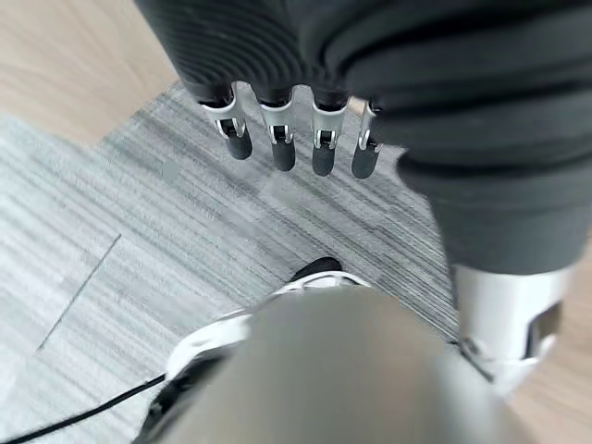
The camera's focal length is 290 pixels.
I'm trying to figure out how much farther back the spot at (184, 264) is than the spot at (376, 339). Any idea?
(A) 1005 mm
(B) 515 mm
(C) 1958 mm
(B) 515 mm
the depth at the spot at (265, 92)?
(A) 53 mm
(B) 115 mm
(B) 115 mm
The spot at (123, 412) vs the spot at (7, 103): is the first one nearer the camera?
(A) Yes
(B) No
(B) No
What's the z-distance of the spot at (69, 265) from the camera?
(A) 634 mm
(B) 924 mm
(A) 634 mm
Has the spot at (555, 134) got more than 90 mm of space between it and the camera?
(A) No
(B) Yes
(A) No
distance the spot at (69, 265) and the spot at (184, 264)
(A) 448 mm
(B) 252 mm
(B) 252 mm
